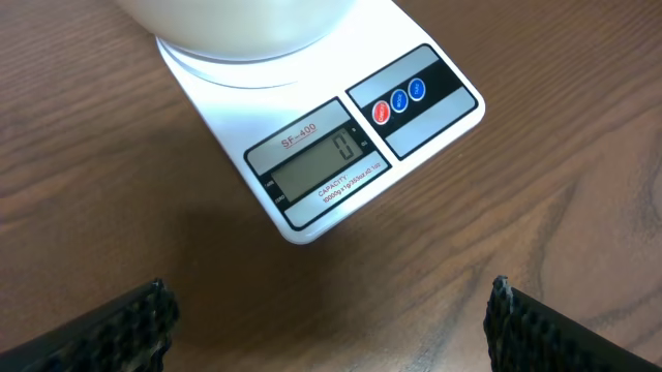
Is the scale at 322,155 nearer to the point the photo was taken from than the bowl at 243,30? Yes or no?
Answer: no
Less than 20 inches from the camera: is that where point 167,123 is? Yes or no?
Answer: yes
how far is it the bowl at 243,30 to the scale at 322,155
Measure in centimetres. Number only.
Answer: 7.6
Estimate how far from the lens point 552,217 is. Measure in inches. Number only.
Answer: 7.9
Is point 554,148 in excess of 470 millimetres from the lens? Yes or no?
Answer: no
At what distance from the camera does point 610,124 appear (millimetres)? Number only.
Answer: 224
